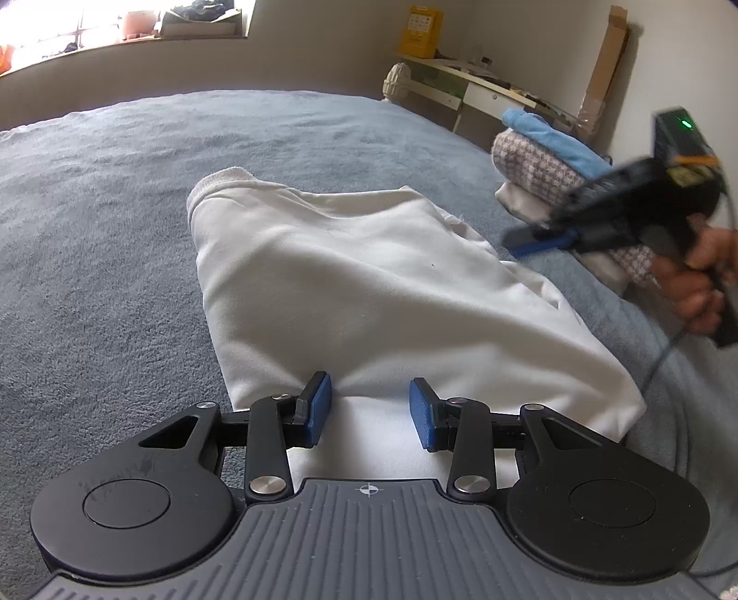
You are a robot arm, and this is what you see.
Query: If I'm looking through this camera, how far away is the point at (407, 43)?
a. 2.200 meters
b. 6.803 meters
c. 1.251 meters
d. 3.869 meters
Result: c
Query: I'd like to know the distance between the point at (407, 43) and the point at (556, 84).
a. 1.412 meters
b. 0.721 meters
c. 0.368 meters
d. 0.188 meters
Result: b
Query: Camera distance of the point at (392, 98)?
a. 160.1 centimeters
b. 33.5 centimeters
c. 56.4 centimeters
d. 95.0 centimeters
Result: d
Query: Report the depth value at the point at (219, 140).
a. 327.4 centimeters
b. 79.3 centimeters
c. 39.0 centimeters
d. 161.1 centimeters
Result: c
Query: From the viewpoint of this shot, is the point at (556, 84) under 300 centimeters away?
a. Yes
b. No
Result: a
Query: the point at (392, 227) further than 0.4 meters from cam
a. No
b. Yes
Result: a
